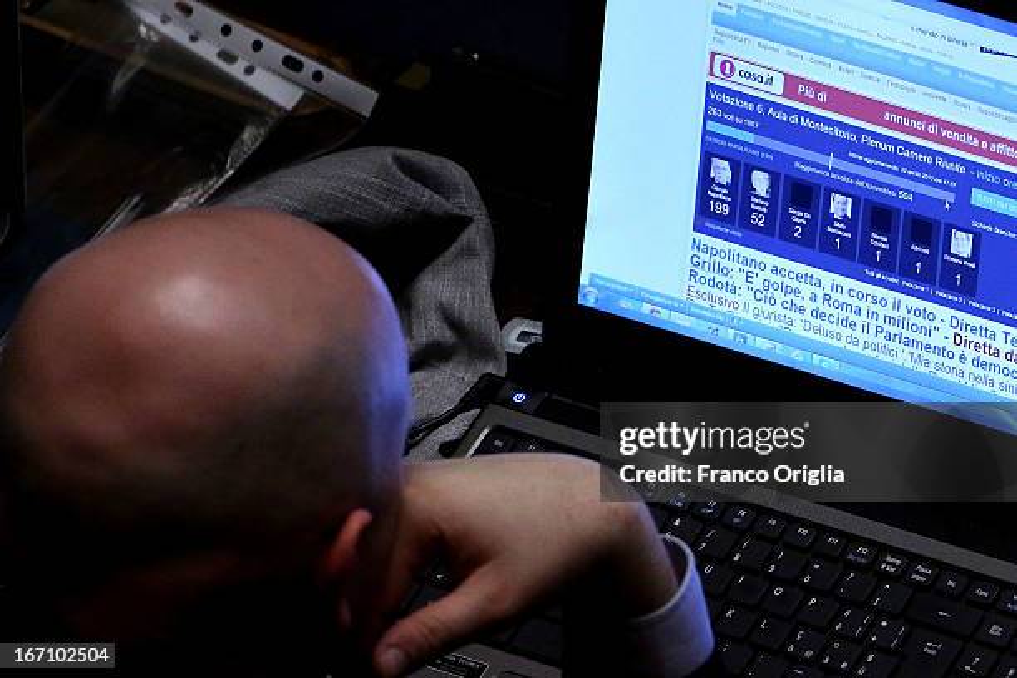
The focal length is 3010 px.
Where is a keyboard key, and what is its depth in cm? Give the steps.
Location: (944, 615)
Edges: (911, 605), (977, 625)
Size in the image = √((977 - 911)² + (625 - 605)²) = 69 px
Physical size ≈ 3.8 cm
Distance = focal length · physical size / size in the image = 3010 · 3.8 / 69 = 165.8 cm
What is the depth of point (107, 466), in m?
1.218
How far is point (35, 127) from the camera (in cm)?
204.6
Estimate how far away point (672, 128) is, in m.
1.731
